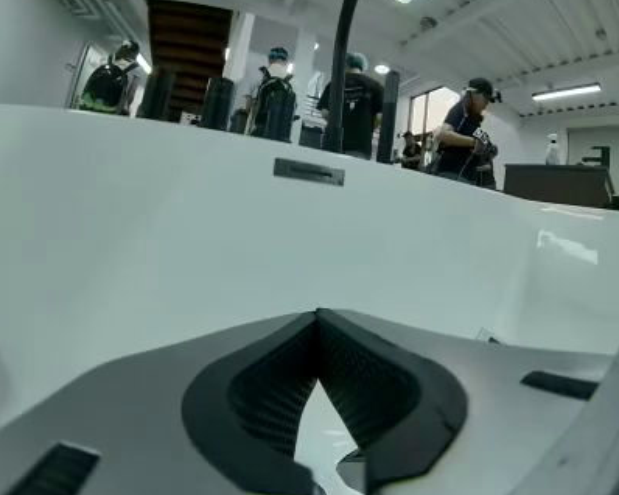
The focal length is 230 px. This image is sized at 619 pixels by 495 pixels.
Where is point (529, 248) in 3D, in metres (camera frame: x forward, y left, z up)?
(0.576, -0.676, -0.039)

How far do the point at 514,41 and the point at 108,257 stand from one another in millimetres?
4306

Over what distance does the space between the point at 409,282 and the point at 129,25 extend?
490.1 centimetres

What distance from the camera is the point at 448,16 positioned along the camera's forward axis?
172.0cm

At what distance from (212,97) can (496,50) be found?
423.1 cm

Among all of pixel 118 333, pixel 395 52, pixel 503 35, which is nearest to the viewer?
pixel 118 333

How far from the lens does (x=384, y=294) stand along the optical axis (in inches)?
16.96

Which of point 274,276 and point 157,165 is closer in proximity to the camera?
point 157,165

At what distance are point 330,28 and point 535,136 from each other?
16.897ft

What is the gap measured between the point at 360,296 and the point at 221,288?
22.8 centimetres

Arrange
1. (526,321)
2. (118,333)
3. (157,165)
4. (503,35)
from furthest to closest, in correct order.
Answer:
(503,35) > (526,321) > (118,333) > (157,165)

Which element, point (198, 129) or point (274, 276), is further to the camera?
point (274, 276)

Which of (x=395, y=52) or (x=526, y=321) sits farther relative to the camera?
(x=395, y=52)

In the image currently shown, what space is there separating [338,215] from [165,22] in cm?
407.2

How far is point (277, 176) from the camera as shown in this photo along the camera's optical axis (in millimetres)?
324

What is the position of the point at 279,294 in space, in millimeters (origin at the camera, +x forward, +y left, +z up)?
(373, 47, -74)

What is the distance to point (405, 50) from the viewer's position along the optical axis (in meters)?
2.577

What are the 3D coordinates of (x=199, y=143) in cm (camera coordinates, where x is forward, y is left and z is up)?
(28.5, 15.2, 13.5)

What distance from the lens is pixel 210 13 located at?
2083mm

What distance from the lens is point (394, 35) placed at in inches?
94.62

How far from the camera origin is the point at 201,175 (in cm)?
29.7

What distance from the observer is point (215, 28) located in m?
2.331

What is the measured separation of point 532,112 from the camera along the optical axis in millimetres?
3483
